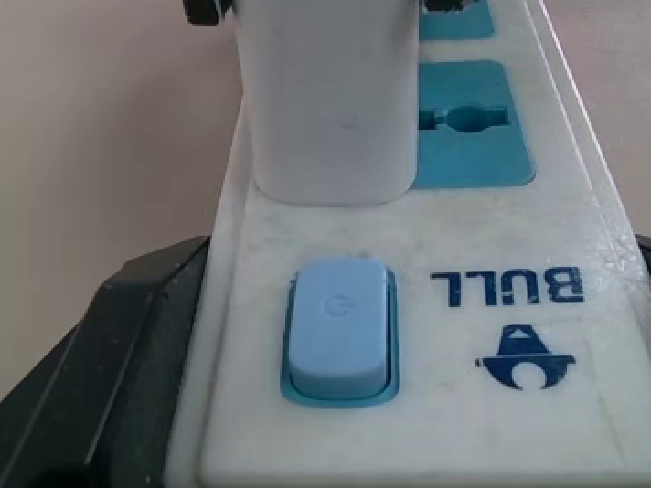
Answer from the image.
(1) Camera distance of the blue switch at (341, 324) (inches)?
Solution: 3.1 in
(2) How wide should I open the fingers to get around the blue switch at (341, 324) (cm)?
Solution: 1.2 cm
